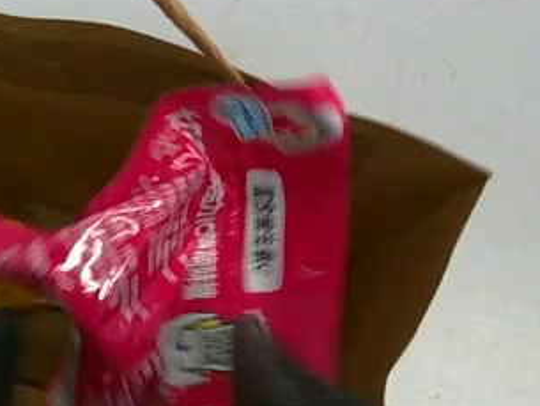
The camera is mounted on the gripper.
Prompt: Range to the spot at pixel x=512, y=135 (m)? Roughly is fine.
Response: ~0.46 m

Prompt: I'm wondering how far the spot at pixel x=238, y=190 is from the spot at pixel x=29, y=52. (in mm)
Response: ~83 mm

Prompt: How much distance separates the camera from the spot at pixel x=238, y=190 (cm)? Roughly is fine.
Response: ~17 cm

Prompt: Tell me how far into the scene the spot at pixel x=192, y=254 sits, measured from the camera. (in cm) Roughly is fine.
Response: ~16 cm

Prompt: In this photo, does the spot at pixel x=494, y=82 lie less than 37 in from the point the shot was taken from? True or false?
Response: true

